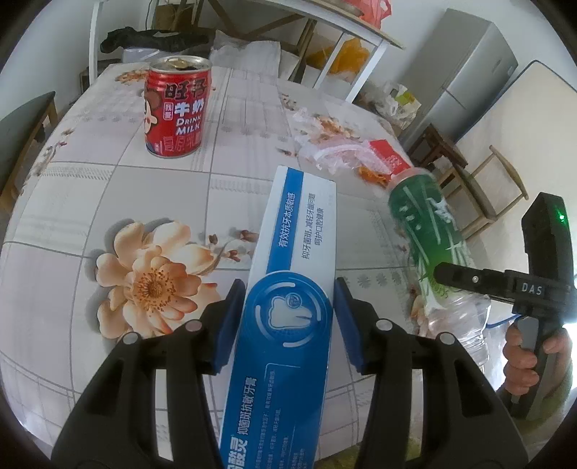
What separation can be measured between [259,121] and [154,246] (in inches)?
8.89

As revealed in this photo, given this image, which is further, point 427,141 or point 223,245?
point 427,141

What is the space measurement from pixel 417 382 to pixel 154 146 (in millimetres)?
347

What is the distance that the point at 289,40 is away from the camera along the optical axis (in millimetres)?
1311

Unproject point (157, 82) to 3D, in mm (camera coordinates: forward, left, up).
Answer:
(127, 108, 121)

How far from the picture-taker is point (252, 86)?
354 mm

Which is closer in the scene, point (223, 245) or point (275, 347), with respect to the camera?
point (275, 347)

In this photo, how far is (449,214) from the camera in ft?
0.61

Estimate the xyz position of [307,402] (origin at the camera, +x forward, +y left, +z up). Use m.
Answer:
(0.077, -0.008, -0.077)

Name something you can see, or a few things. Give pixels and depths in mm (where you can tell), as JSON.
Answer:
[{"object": "flowered tablecloth", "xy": [90, 202]}, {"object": "red milk can", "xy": [177, 112], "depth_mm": 153}, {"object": "bottle", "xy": [429, 231], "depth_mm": 185}]

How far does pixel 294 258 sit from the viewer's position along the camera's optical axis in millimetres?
120

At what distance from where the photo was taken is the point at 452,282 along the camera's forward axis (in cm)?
14.4

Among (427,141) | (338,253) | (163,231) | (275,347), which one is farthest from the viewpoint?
(427,141)

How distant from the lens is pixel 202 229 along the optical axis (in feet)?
0.54

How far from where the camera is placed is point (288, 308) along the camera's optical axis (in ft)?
0.34

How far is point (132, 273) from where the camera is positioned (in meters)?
0.12

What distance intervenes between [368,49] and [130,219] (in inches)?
87.13

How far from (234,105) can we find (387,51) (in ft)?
6.90
